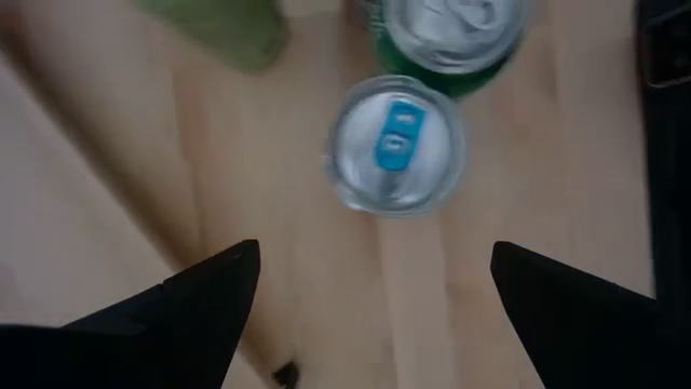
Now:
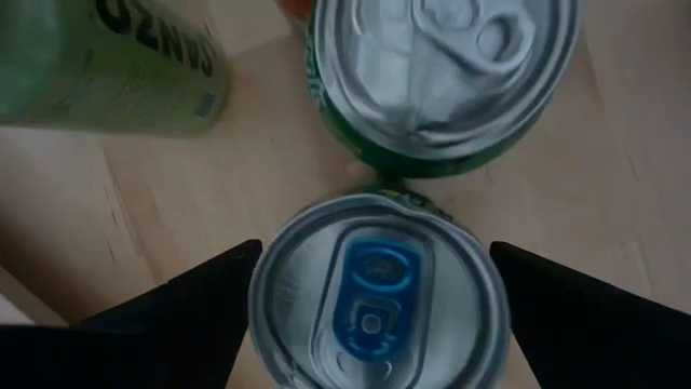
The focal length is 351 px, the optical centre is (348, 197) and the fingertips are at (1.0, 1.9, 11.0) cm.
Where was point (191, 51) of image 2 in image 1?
[270, 0]
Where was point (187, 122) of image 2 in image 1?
[253, 55]
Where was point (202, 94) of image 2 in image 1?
[270, 37]
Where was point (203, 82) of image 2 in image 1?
[274, 26]
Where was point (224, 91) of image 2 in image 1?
[281, 43]
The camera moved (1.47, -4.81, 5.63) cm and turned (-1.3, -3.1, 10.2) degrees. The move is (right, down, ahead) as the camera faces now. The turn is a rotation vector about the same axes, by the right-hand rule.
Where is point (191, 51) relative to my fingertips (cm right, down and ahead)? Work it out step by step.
In image 1: (270, 0)
Lens distortion: small
With the camera's turn undone = (270, 0) rotated by (1.3, 3.1, -10.2) degrees = (255, 7)
Parallax in x = 255 − 191 = 64 px
Pixels from centre = 255 − 348 = -93 px
Depth = (focal length × move right − pixels from centre × move ahead) ÷ parallax = (351 × 1.47 − (-93) × 5.63) ÷ 64 = (515.97 − (-523.59)) ÷ 64 = 1039.56 ÷ 64 = 16.2 cm
Right of the camera = (x − centre x) × depth ÷ focal length = (191 − 348) × 16.2 ÷ 351 = -7.2 cm
Down from the camera = (y − centre y) × depth ÷ focal length = (51 − 197) × 16.2 ÷ 351 = -6.7 cm
From the fingertips = (right, down, depth) − fingertips = (-7.2, -6.7, 16.2) − (1.0, 1.9, 11.0) = (-8.2, -8.6, 5.2) cm
If I closed now, would that point be between the fingertips? no
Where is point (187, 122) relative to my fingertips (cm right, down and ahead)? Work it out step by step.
In image 1: (253, 55)
Lens distortion: small
With the camera's turn undone = (253, 55) rotated by (1.3, 3.1, -10.2) degrees = (248, 65)
Parallax in x = 248 − 187 = 61 px
Pixels from centre = 248 − 348 = -100 px
Depth = (focal length × move right − pixels from centre × move ahead) ÷ parallax = (351 × 1.47 − (-100) × 5.63) ÷ 61 = (515.97 − (-563)) ÷ 61 = 1078.97 ÷ 61 = 17.7 cm
Right of the camera = (x − centre x) × depth ÷ focal length = (187 − 348) × 17.7 ÷ 351 = -8.1 cm
Down from the camera = (y − centre y) × depth ÷ focal length = (122 − 197) × 17.7 ÷ 351 = -3.8 cm
From the fingertips = (right, down, depth) − fingertips = (-8.1, -3.8, 17.7) − (1.0, 1.9, 11.0) = (-9.1, -5.7, 6.7) cm
If I closed now, would that point be between the fingertips? no
